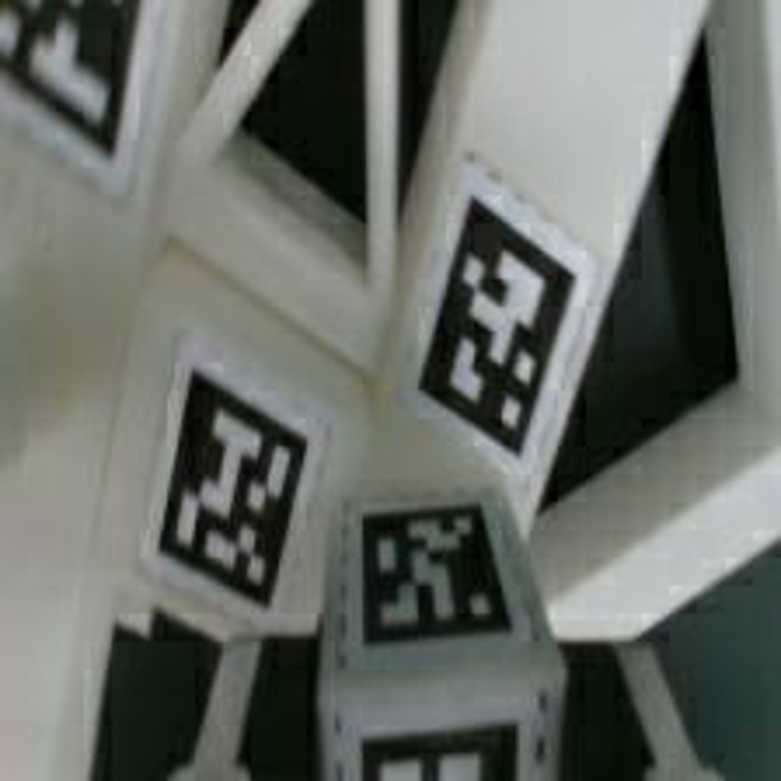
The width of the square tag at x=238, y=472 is 25mm.
